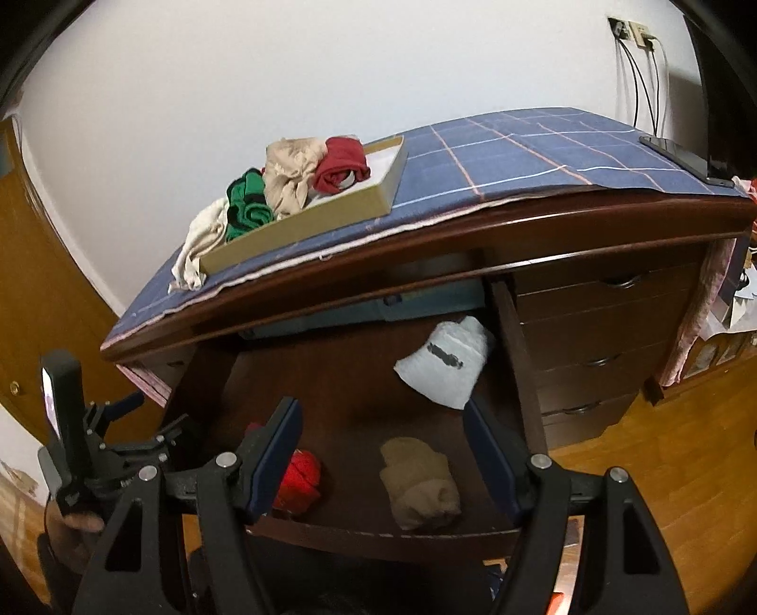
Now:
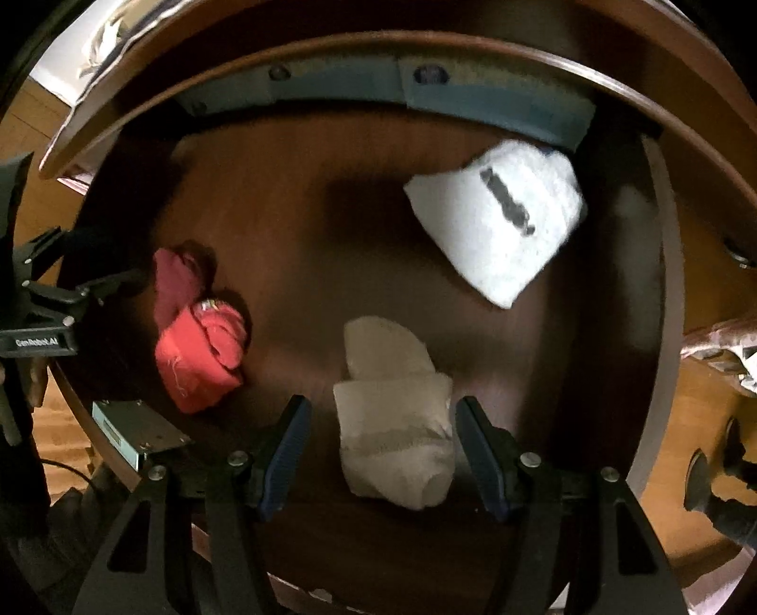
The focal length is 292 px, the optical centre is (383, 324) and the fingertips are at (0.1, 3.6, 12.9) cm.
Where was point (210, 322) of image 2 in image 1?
[297, 460]
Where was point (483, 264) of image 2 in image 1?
[443, 391]
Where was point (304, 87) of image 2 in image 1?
[323, 320]
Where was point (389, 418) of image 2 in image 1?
[414, 475]
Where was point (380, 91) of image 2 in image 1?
[367, 315]
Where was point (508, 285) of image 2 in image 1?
[460, 397]
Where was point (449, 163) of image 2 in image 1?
[416, 347]
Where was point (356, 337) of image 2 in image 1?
[388, 449]
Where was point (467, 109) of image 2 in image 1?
[417, 312]
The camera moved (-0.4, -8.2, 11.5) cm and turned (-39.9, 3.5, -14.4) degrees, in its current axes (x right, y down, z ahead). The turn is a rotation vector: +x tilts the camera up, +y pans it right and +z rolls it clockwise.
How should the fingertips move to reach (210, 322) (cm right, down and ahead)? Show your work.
Same point in image 1: (297, 460)
Lens distortion: too large to triangulate
Depth by eye: about 15.3 cm
Right of the camera: about -10.4 cm
Down from the camera: about -0.1 cm
From the fingertips = (right, down, depth) - fingertips = (-10.4, -0.1, 15.3) - (0.1, 3.6, 12.9) = (-10.5, -3.7, 2.4) cm
Would the fingertips close on that exact spot? no
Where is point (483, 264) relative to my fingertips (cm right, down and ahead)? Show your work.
Same point in image 1: (443, 391)
Lens distortion: too large to triangulate
Depth by eye: about 13.6 cm
Right of the camera: about 5.0 cm
Down from the camera: about -3.0 cm
From the fingertips = (right, down, depth) - fingertips = (5.0, -3.0, 13.6) - (0.1, 3.6, 12.9) = (4.9, -6.6, 0.7) cm
Would the fingertips close on that exact spot? no
